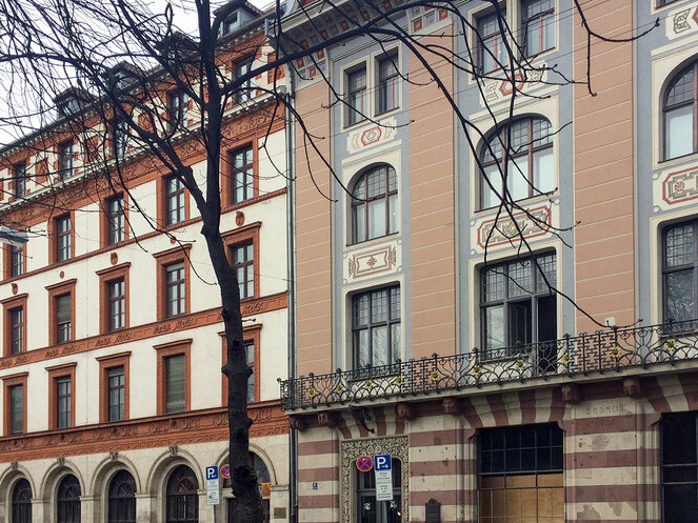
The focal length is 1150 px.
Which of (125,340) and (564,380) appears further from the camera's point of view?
(125,340)

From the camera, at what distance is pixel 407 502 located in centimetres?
2939

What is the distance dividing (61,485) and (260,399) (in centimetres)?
1280

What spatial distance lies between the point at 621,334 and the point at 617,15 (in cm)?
724

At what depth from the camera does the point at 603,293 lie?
25.4m

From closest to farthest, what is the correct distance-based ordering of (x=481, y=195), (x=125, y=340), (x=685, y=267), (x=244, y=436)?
(x=244, y=436) → (x=685, y=267) → (x=481, y=195) → (x=125, y=340)

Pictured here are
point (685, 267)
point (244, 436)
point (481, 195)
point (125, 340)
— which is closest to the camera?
point (244, 436)

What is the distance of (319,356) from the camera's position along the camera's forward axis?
1269 inches

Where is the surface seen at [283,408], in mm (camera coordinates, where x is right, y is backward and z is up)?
(-1831, -32374, -4136)

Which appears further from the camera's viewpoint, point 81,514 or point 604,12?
point 81,514

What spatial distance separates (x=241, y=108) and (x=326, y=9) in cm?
578

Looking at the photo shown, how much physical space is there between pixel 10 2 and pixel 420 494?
2190 cm

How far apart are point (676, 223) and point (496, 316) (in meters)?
5.32

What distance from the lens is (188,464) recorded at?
121 feet

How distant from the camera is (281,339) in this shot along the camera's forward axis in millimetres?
33689

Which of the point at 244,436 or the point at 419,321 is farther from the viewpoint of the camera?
the point at 419,321

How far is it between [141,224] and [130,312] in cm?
311

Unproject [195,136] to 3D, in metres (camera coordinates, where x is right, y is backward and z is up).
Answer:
(-1.57, -11.80, 1.28)

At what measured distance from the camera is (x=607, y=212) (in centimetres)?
2565

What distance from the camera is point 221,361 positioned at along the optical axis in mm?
35436

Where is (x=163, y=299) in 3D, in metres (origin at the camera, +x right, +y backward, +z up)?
(-6.18, -38.56, -1.26)

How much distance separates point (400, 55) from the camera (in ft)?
101

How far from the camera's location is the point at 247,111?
3561cm
